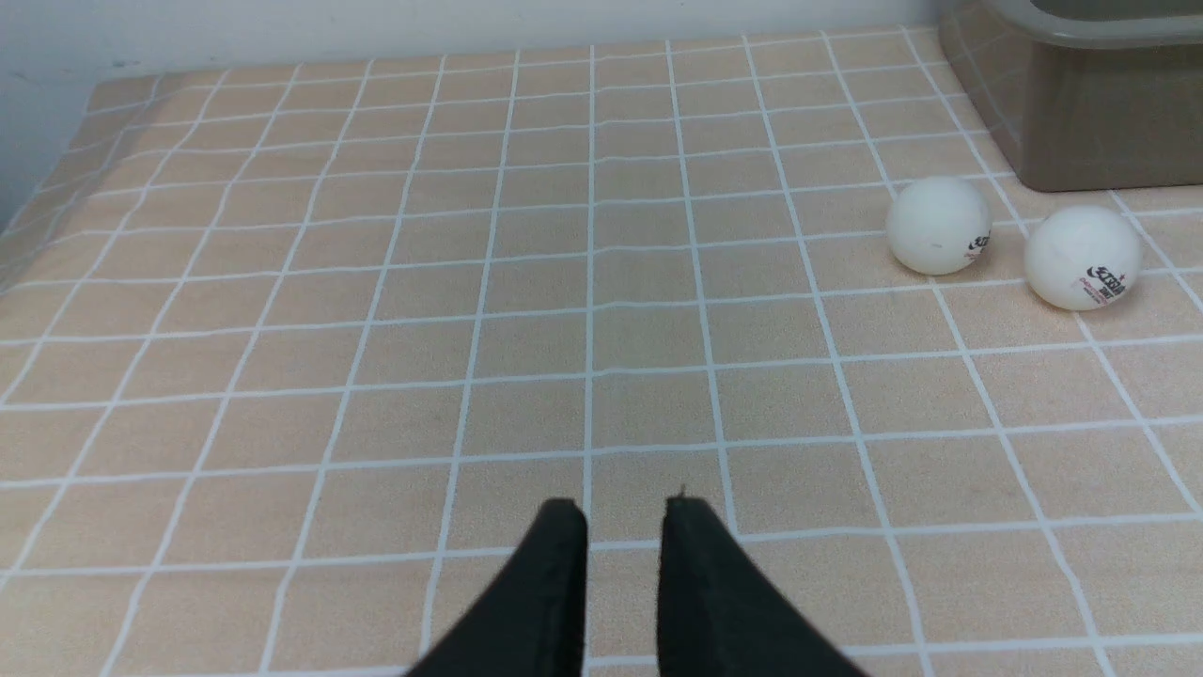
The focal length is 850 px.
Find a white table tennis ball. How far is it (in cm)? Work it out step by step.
Position in the image: (937, 222)
Edge pixels: (929, 178), (948, 273)
Apparent size = √((948 - 929)² + (273 - 178)²) = 97 px
Real size ≈ 3.9 cm
Distance = focal length × real size / apparent size = 850 × 3.9 / 97 = 34.2 cm
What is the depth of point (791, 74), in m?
0.50
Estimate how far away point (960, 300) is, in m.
0.35
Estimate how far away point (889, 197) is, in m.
0.40
